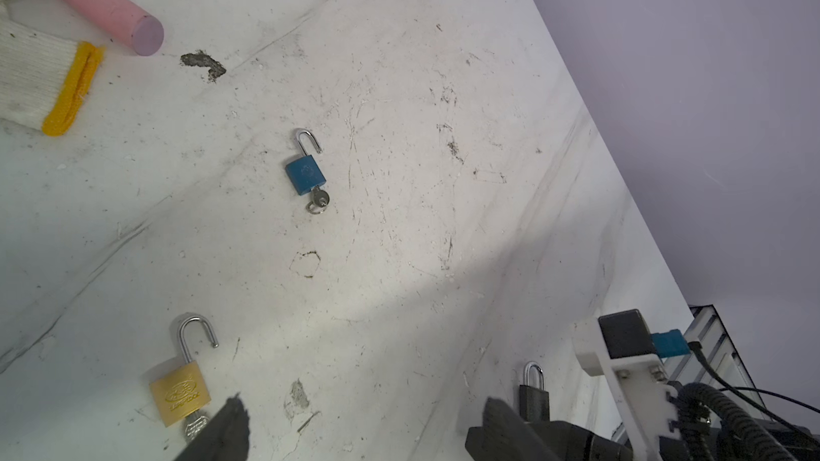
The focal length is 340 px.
to reach the blue padlock at 303,171 the gripper should move how much each direction in its frame
Measure in cm.
=> 5.0cm to the left, 0.1cm up, 20.1cm forward.
Which way should I jog the tool to line it up with the gold padlock at 181,395, left or right?
=> Left.
Check the distance from my fingertips to the black padlock at 533,397. Measure in cm.
=> About 28.0cm.
